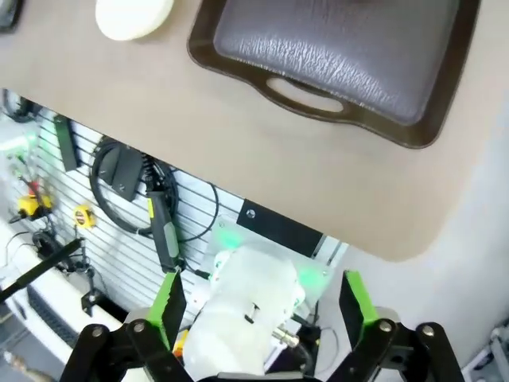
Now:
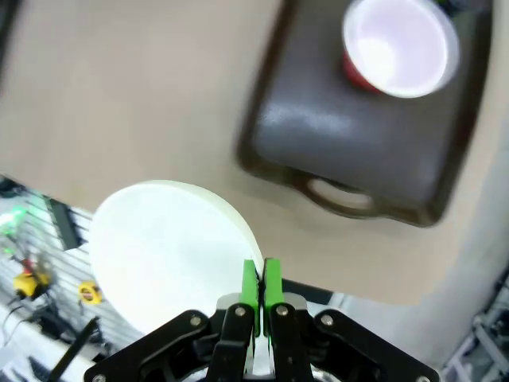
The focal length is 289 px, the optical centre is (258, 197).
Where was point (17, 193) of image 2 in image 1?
[32, 118]
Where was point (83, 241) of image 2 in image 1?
[83, 163]
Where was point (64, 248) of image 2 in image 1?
[65, 170]
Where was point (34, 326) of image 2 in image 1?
[32, 249]
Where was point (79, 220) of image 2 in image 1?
[81, 143]
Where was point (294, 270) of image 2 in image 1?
[250, 186]
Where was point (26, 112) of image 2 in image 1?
[39, 34]
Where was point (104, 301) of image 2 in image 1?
[95, 226]
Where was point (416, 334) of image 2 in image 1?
hidden
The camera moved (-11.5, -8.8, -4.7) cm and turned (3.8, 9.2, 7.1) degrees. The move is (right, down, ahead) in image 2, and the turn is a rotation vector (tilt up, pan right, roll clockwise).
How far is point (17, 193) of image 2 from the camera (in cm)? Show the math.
In image 1: (32, 118)
Lens distortion: too large to triangulate
Estimated depth ≈ 55.8 cm
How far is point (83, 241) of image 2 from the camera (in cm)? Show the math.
In image 1: (83, 163)
Lens distortion: too large to triangulate
Estimated depth ≈ 58.7 cm
